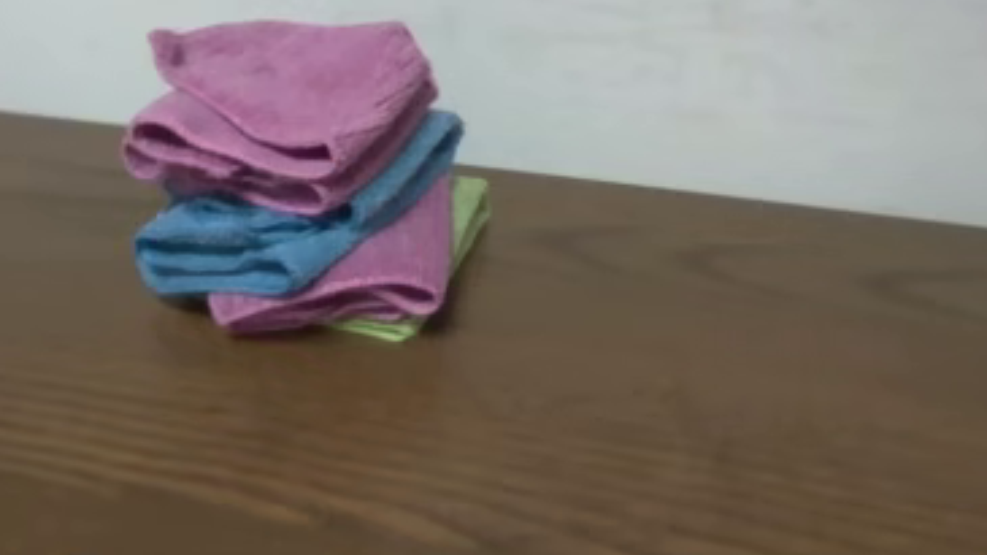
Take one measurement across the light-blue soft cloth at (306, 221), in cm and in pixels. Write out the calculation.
Real size ≈ 15.8 cm
Endpoints: (145, 278), (441, 175)
Size in the image = √((441 - 145)² + (278 - 175)²) = 313 px
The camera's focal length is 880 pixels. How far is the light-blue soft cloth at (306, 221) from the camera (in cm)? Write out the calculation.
Distance from the camera = focal length · real size / size in the image = 880 · 15.8 / 313 = 44.4 cm
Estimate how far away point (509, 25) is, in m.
0.612
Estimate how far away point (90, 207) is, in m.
0.542
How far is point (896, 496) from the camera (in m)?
0.363
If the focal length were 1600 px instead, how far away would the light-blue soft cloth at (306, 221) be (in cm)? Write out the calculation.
Distance from the camera = focal length · real size / size in the image = 1600 · 15.8 / 313 = 80.8 cm
